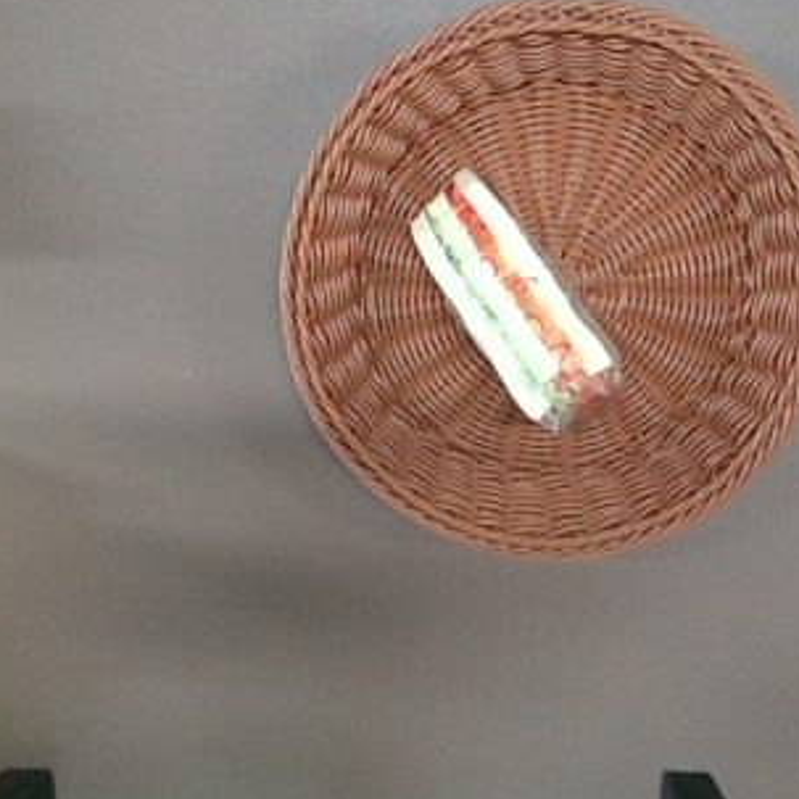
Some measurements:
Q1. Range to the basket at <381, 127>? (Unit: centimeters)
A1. about 53.8 centimeters

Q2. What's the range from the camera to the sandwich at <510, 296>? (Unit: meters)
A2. about 0.502 meters

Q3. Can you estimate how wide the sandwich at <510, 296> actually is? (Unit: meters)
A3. about 0.050 meters

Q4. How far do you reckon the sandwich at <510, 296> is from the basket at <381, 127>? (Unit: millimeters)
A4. about 121 millimeters

